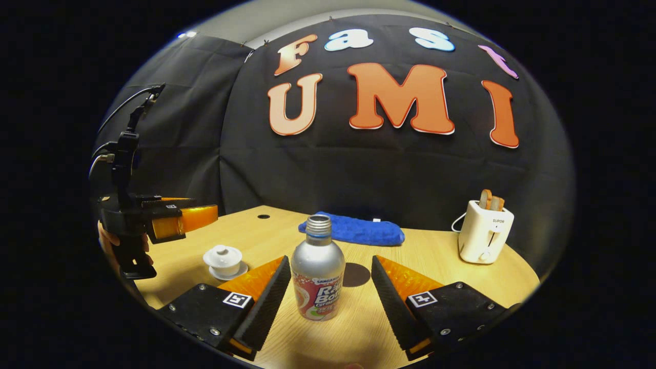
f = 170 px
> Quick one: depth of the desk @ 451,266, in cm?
25.2 cm.
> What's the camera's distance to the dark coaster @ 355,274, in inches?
11.0 in.
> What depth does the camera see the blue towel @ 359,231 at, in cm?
43.7 cm.
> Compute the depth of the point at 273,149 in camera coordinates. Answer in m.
0.642 m.
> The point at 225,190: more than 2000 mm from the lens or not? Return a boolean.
False
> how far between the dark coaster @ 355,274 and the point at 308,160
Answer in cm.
45.2 cm.
